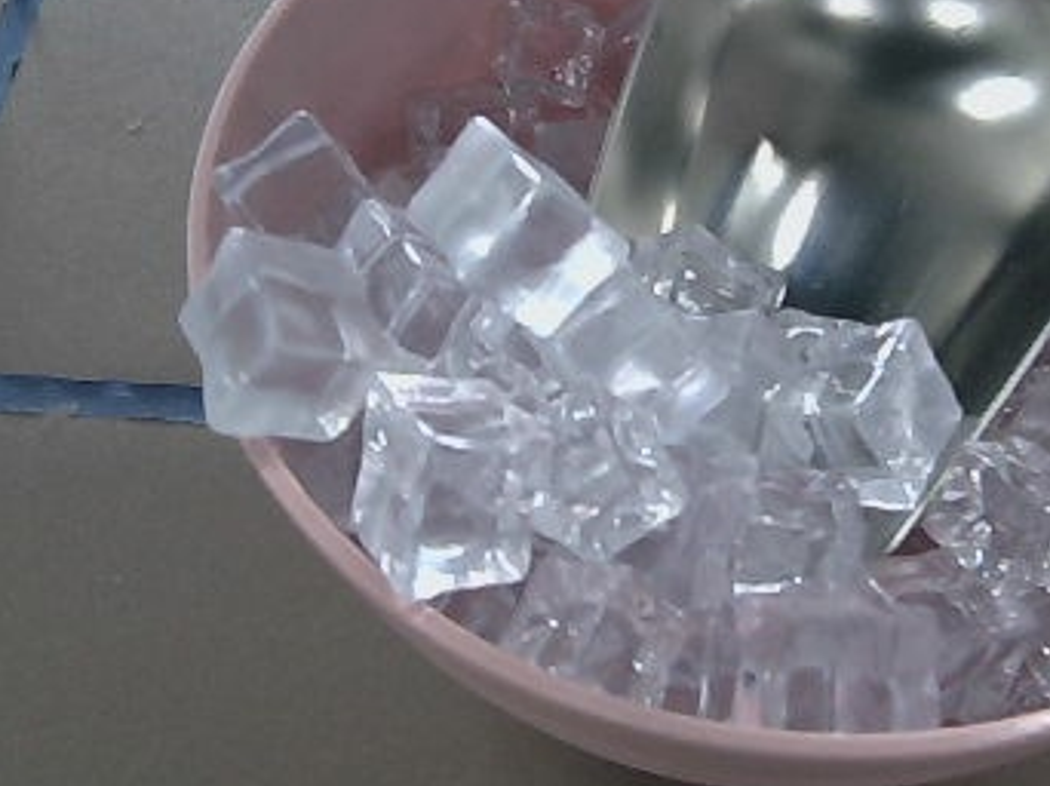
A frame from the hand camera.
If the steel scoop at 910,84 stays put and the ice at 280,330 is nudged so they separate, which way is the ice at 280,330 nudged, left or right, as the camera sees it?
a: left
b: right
a
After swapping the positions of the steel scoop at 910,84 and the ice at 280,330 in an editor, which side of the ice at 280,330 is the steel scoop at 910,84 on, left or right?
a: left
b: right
a
